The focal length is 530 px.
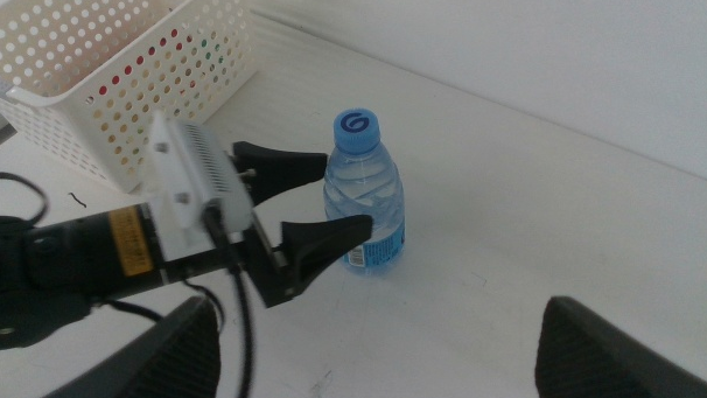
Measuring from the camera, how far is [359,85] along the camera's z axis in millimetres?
641

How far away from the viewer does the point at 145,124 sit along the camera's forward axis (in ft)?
1.724

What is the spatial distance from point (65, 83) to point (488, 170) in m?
0.498

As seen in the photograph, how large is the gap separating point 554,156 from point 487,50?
13.3 cm

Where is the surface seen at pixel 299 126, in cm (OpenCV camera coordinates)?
(-6.2, -8.3, 60.0)

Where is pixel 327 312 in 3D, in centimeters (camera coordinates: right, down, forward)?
(-2.2, 9.7, 44.9)

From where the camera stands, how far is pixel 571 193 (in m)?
0.520

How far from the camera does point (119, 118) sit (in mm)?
491

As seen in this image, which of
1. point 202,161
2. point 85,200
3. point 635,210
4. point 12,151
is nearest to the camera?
point 202,161

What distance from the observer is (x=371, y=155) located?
1.191 ft

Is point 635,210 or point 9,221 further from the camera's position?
point 635,210

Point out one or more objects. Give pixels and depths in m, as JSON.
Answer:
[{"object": "dustbin", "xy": [117, 79], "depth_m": 0.475}, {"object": "bottle", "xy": [365, 196], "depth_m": 0.385}]

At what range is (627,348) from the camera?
0.303 feet

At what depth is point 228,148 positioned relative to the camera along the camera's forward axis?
582 millimetres

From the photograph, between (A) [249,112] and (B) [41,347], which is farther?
(A) [249,112]

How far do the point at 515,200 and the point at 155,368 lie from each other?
47.2cm

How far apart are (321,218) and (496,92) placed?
252mm

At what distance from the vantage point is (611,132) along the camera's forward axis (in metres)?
0.548
